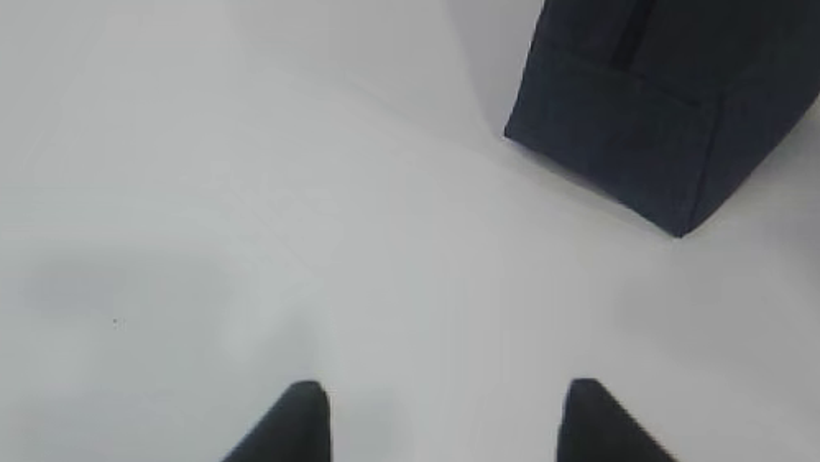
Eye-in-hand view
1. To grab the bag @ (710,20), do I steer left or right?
Right, as far as I can tell.
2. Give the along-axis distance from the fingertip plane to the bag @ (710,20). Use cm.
27.6 centimetres or so.
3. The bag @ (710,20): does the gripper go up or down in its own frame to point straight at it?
Go up.
